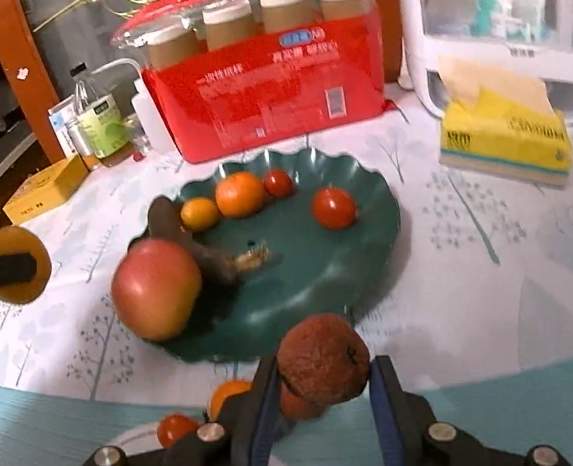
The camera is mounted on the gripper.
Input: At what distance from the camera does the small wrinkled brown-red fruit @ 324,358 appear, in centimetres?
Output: 10.1
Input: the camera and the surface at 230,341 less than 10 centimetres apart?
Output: nope
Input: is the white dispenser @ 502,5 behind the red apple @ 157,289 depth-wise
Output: yep
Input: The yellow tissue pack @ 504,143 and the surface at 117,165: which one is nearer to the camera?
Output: yellow tissue pack @ 504,143
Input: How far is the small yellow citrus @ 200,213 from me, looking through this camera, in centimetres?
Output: 32.2
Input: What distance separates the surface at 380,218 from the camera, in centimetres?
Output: 26.6
